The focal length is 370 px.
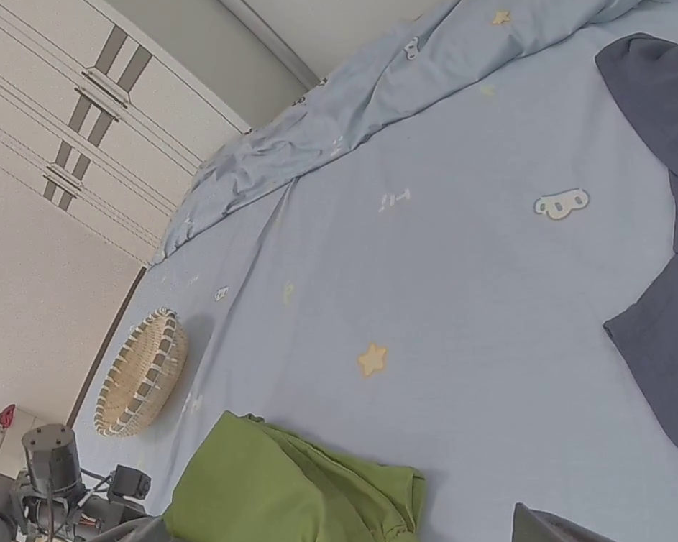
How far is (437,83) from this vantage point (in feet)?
1.981

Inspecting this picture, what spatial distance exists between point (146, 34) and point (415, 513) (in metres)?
1.568

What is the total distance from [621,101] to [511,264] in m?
0.238

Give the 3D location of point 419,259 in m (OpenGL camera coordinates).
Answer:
(0.089, 0.014, -0.411)

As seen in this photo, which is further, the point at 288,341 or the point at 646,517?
the point at 288,341

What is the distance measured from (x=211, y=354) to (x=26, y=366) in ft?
10.620

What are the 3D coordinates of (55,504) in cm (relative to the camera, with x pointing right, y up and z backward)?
(-29.9, -22.9, -27.7)

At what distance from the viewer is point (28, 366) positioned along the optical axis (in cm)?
256.6

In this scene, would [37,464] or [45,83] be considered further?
[45,83]

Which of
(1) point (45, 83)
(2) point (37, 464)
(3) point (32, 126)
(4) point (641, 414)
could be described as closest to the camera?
(4) point (641, 414)

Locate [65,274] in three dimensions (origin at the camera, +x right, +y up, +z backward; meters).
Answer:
(-2.387, 0.047, -2.833)

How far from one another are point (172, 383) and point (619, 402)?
613 mm

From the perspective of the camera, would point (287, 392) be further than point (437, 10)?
No

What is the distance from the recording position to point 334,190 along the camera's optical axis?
2.148 ft

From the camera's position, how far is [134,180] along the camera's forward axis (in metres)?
1.798

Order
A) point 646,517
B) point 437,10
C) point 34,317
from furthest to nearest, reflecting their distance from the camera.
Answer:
point 34,317 > point 437,10 > point 646,517

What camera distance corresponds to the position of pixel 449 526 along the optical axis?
0.217 meters

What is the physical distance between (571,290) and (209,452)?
1.201 feet

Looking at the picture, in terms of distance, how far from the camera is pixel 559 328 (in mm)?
260

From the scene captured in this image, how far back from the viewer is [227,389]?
0.502m

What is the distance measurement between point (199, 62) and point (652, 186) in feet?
4.895

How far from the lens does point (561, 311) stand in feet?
0.876

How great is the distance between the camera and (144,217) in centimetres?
204.8
